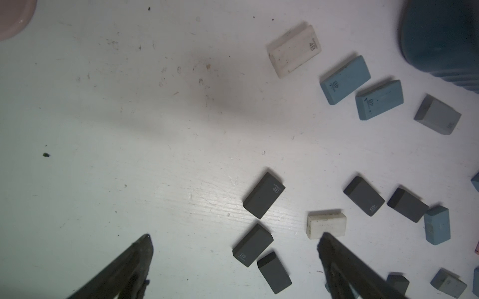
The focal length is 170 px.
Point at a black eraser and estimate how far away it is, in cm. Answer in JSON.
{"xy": [275, 274], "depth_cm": 20.2}
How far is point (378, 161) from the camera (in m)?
0.199
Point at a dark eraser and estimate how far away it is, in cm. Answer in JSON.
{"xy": [268, 189], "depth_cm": 18.0}
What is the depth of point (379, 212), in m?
0.213
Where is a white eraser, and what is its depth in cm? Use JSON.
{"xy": [300, 47], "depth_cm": 15.7}
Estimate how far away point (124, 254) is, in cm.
7.8
